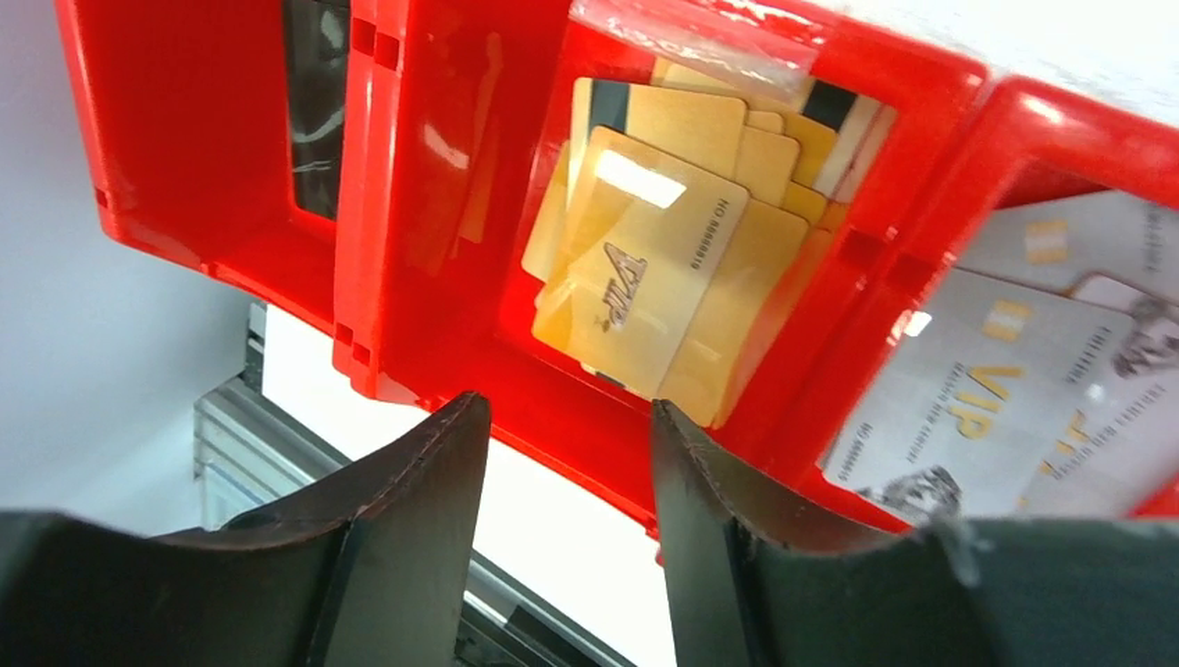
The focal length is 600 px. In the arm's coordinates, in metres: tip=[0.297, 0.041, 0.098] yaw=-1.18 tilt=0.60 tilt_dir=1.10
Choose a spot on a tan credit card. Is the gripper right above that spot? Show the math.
Tan credit card: pixel (656, 209)
Spot straight below the gripper: (658, 308)
Offset right in the picture ≈ -0.002 m
Offset up in the picture ≈ 0.034 m
Picture right, in the arm's axes = (cos(yaw), sin(yaw)) = (cos(-1.18), sin(-1.18)) = (0.381, -0.925)
Picture up, in the arm's axes = (-sin(yaw), cos(yaw)) = (0.925, 0.381)
Move = offset right × picture right + offset up × picture up = -0.002 × (0.381, -0.925) + 0.034 × (0.925, 0.381) = (0.031, 0.015) m
Target = tip + move = (0.297, 0.041) + (0.031, 0.015) = (0.328, 0.056) m
Distance to move = √(0.031² + 0.015²) = 0.034 m
Lined up (within 0.02 m)? 0.034 ≥ 0.02, so no
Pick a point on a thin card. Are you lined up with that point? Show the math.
Thin card: pixel (1054, 242)
Spot straight below the gripper: (658, 308)
Offset right in the picture ≈ 0.106 m
Offset up in the picture ≈ 0.035 m
Picture right, in the arm's axes = (cos(yaw), sin(yaw)) = (cos(-1.18), sin(-1.18)) = (0.381, -0.925)
Picture up, in the arm's axes = (-sin(yaw), cos(yaw)) = (0.925, 0.381)
Move = offset right × picture right + offset up × picture up = 0.106 × (0.381, -0.925) + 0.035 × (0.925, 0.381) = (0.073, -0.085) m
Target = tip + move = (0.297, 0.041) + (0.073, -0.085) = (0.370, -0.044) m
Distance to move = √(0.073² + (-0.085)²) = 0.112 m
Lined up (within 0.02 m)? 0.112 ≥ 0.02, so no
